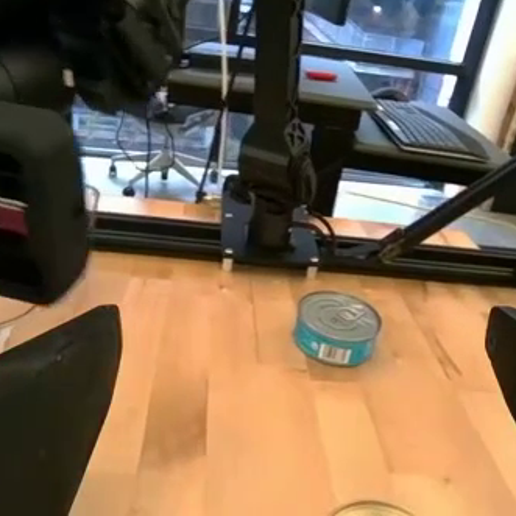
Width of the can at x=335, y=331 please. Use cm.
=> 7.7 centimeters, roughly.
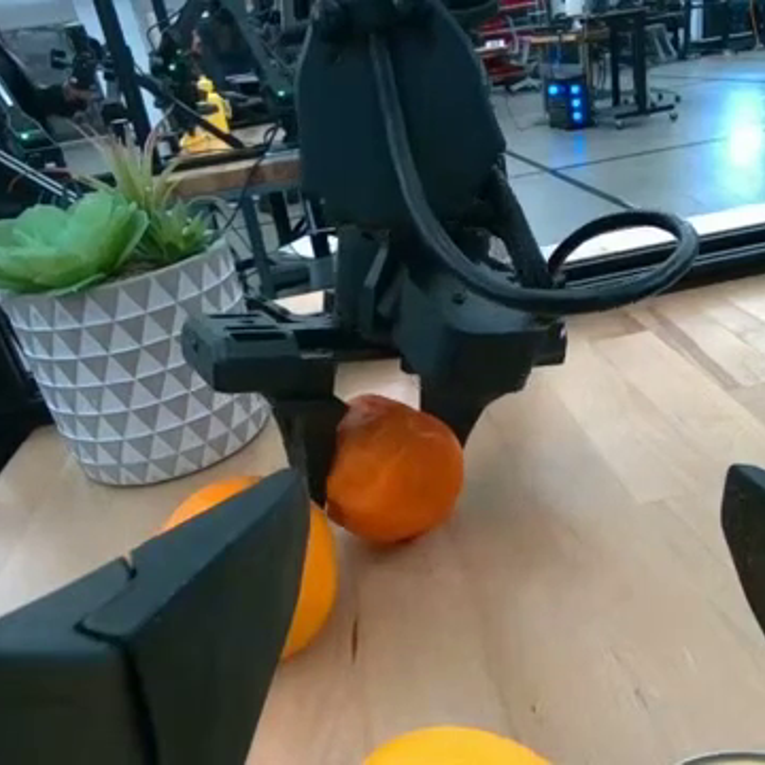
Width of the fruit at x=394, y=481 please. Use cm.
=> 5.9 centimeters, roughly.
